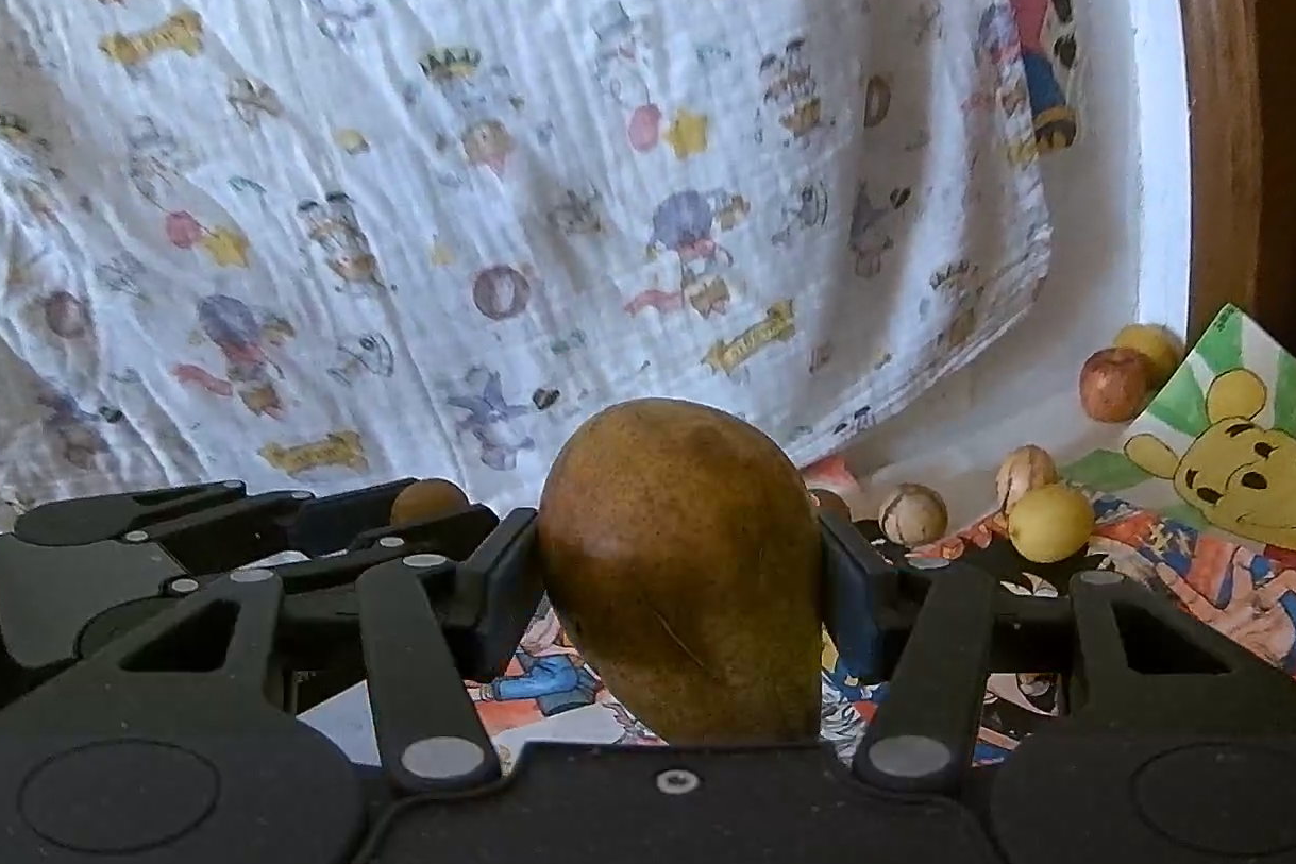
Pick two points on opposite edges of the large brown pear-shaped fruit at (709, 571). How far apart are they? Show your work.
True size ≈ 4.4 cm
Edges: (544, 571), (820, 571)
Apparent size = 820 − 544 = 276 px
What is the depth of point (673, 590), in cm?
11.3
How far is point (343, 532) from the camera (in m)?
0.241
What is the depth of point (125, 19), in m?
0.379
